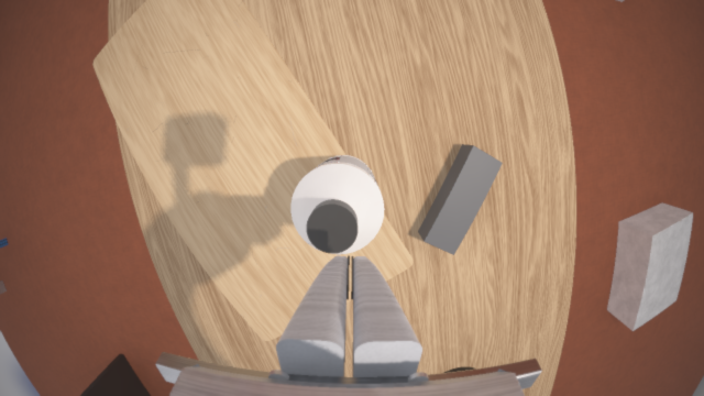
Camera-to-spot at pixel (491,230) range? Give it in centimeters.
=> About 31.9 centimetres.
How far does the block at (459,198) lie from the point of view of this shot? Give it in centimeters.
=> About 27.9 centimetres.
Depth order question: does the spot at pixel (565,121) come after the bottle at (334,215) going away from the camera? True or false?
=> True.
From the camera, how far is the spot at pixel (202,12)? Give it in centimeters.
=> About 27.1 centimetres.
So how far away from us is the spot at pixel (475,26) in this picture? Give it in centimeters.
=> About 27.3 centimetres.
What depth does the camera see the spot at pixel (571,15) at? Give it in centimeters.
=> About 86.7 centimetres.
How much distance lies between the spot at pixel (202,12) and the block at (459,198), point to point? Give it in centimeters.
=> About 35.3 centimetres.
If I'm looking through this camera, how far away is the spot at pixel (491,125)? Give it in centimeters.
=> About 29.5 centimetres.
